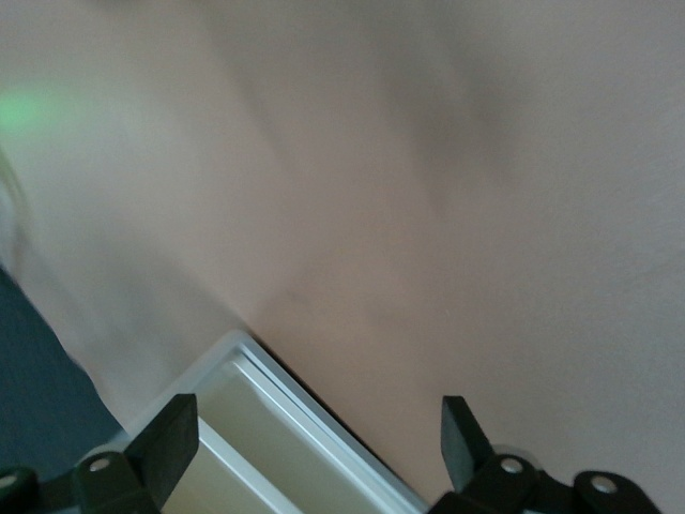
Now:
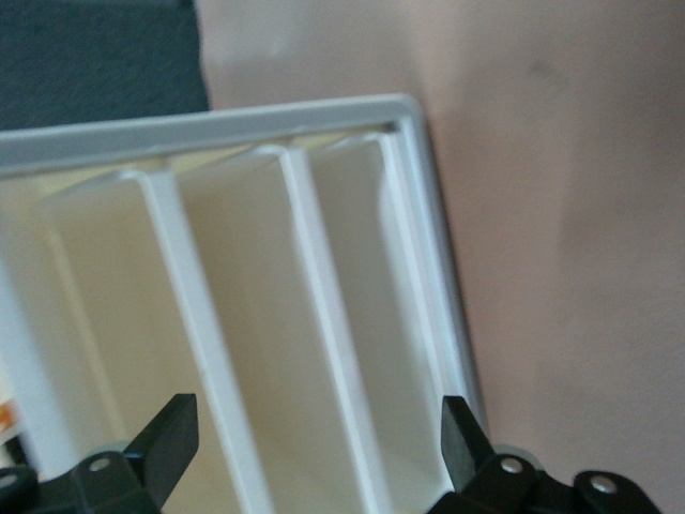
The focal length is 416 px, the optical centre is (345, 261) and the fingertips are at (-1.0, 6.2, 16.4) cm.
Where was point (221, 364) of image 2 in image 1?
out of view
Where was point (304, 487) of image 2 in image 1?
out of view
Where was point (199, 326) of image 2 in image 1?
out of view
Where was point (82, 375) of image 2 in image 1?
out of view
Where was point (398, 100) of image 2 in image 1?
[231, 334]
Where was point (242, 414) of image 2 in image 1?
out of view
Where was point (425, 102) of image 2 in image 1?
[248, 328]
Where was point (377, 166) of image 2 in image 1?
[244, 379]
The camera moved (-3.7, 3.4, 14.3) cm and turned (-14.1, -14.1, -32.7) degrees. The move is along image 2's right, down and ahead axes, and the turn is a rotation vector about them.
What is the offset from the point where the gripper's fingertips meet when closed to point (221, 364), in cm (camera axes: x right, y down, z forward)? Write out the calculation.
In image 1: out of view, so can't triangulate
Depth ≈ 18.5 cm
Right of the camera = (x - centre x) × depth / focal length = (221 - 345) × 18.5 / 416 = -5.5 cm
Down from the camera = (y - centre y) × depth / focal length = (364 - 261) × 18.5 / 416 = 4.6 cm
Offset = (right, down, depth) - fingertips = (-5.5, 4.6, 18.5) - (-1.0, 6.2, 16.4) = (-4.5, -1.6, 2.1) cm
Between the fingers? no
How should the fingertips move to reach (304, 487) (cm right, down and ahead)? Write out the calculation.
In image 1: out of view, so can't triangulate
Depth ≈ 34.4 cm
Right of the camera ≈ -3.5 cm
Down from the camera ≈ 18.9 cm
Offset = (right, down, depth) - fingertips = (-3.5, 18.9, 34.4) - (-1.0, 6.2, 16.4) = (-2.5, 12.7, 18.0) cm
Between the fingers? no
